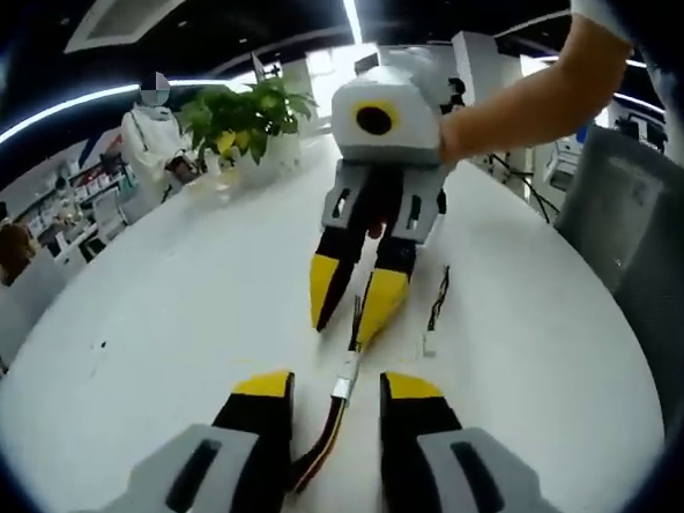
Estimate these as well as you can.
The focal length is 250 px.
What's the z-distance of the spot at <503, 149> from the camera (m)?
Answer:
0.206 meters
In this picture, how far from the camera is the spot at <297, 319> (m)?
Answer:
0.197 meters
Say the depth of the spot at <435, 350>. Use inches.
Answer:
5.9 inches
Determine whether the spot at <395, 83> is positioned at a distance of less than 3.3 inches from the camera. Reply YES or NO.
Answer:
NO
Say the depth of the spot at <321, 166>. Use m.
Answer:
0.664 meters
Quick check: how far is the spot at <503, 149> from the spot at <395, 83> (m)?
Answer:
0.170 meters
